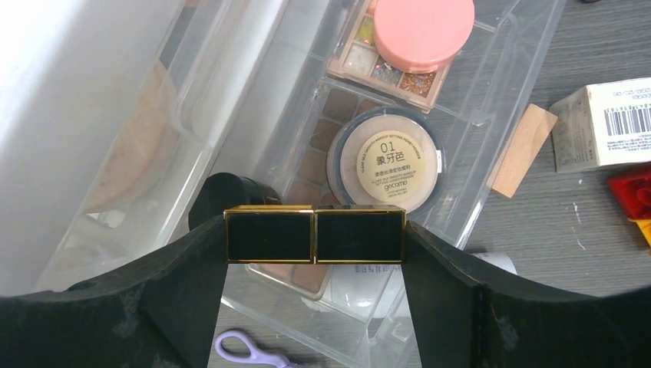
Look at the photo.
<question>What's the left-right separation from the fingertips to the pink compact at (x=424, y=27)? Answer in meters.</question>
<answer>right: 0.060 m</answer>
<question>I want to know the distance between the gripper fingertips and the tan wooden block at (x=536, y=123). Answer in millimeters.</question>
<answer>215 mm</answer>
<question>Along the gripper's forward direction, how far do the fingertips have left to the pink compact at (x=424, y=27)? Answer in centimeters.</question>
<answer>10.2 cm</answer>
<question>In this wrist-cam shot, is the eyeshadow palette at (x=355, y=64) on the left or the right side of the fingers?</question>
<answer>right</answer>
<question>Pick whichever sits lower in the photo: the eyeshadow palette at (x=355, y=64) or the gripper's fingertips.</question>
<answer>the gripper's fingertips</answer>
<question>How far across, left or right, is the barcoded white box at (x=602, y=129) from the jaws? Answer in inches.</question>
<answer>right: 7.6 in</answer>
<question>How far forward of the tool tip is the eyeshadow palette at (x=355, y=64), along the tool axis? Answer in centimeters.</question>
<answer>11.1 cm</answer>
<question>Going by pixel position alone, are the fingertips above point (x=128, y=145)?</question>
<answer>no</answer>
